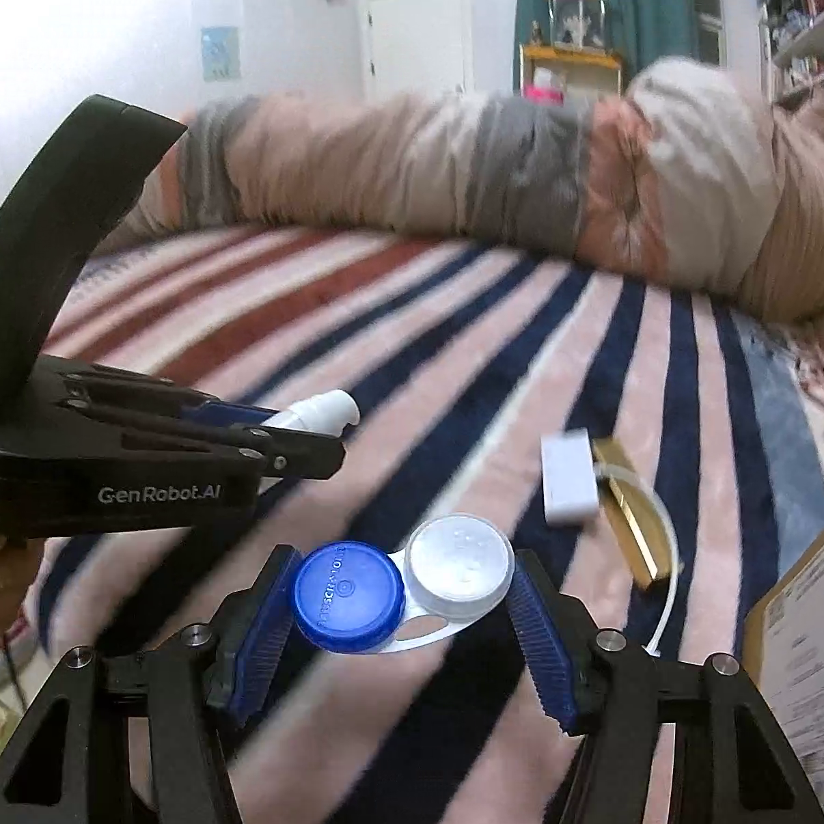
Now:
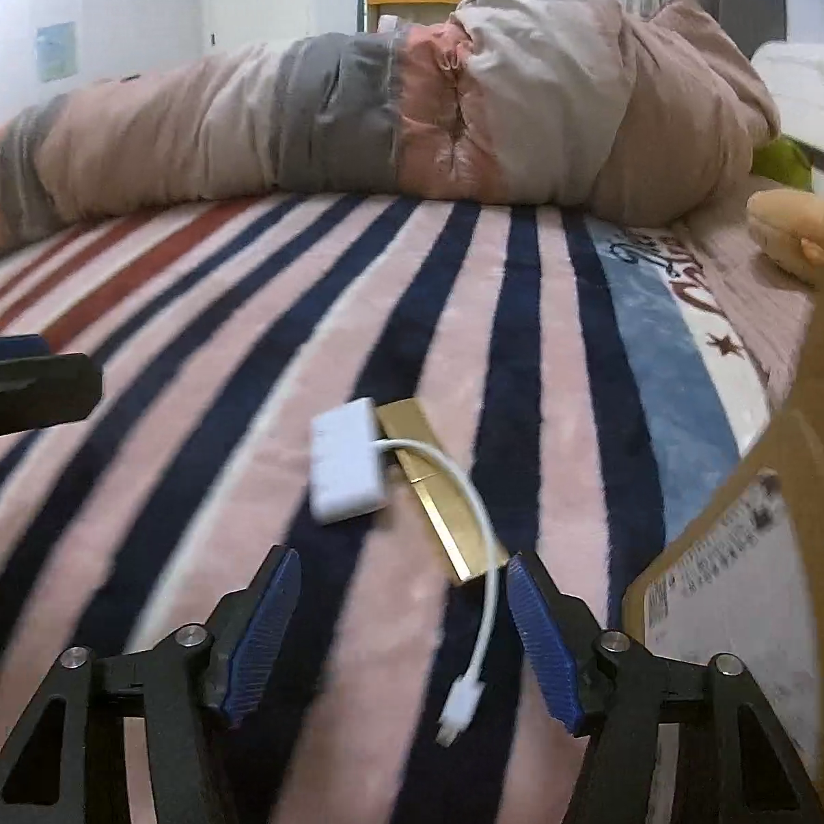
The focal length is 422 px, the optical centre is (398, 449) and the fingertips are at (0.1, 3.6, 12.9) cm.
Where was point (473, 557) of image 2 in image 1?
[660, 564]
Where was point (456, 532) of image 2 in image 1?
[650, 544]
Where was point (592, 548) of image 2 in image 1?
[729, 579]
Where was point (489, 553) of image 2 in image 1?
[674, 562]
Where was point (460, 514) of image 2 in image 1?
[652, 532]
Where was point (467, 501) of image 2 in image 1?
[660, 522]
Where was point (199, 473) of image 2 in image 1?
[437, 468]
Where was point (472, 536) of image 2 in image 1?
[660, 549]
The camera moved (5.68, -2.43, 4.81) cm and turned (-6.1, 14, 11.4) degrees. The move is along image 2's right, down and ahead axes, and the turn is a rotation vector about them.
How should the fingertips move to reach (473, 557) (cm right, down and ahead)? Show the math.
Match in image 1: (660, 564)
Lens distortion: too large to triangulate
Estimated depth ≈ 13.9 cm
Right of the camera = (x - centre x) × depth / focal length = (473 - 398) × 13.9 / 422 = 2.5 cm
Down from the camera = (y - centre y) × depth / focal length = (557 - 449) × 13.9 / 422 = 3.6 cm
Offset = (right, down, depth) - fingertips = (2.5, 3.6, 13.9) - (0.1, 3.6, 12.9) = (2.4, 0.0, 1.0) cm
Between the fingers? maybe
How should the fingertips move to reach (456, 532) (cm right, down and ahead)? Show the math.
Match in image 1: (650, 544)
Lens distortion: large, but it has little effect on this depth
Without the rotation = (650, 544) rotated by (6.1, -14, -11.4) degrees = (532, 454)
Parallax in y = 454 - 532 = -78 px
Pixels from centre = 454 - 449 = 5 px
Depth = (focal length × move down - pixels from centre × move ahead) / parallax = (422 × (-2.43) - 5 × 4.81) / (-78) = (-1025.46 - 24.05) / (-78) = -1049.51 / (-78) = 13.5 cm
Right of the camera = (x - centre x) × depth / focal length = (456 - 398) × 13.5 / 422 = 1.9 cm
Down from the camera = (y - centre y) × depth / focal length = (532 - 449) × 13.5 / 422 = 2.7 cm
Offset = (right, down, depth) - fingertips = (1.9, 2.7, 13.5) - (0.1, 3.6, 12.9) = (1.8, -0.9, 0.6) cm
Between the fingers? maybe
